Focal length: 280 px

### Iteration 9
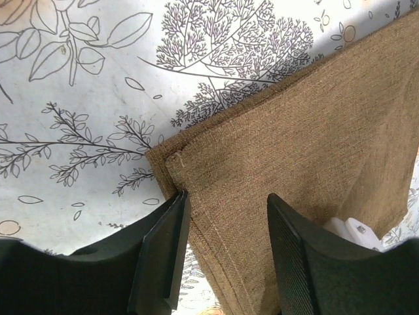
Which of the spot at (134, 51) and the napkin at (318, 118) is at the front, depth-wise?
the spot at (134, 51)

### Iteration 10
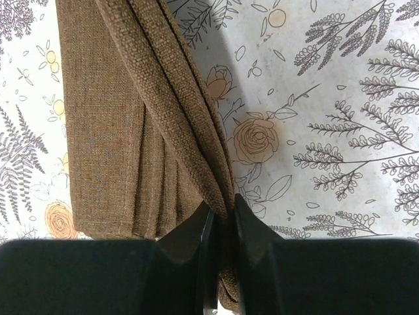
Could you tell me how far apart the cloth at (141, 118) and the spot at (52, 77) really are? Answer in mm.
about 99 millimetres
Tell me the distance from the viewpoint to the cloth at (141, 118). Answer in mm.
about 173 millimetres
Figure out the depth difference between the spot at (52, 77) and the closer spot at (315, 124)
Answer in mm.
about 76 millimetres
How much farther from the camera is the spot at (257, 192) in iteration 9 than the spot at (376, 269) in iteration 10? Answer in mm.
147 millimetres
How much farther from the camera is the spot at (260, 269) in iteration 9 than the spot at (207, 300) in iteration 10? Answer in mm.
111 millimetres
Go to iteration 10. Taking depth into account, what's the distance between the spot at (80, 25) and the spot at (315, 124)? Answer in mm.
about 148 millimetres
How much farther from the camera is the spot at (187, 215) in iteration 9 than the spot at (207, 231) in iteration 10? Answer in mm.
45 millimetres
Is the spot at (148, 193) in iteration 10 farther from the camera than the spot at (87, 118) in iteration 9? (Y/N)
Y
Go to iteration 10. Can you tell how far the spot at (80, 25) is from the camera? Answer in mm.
about 173 millimetres
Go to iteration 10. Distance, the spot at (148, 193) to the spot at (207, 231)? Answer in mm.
about 94 millimetres
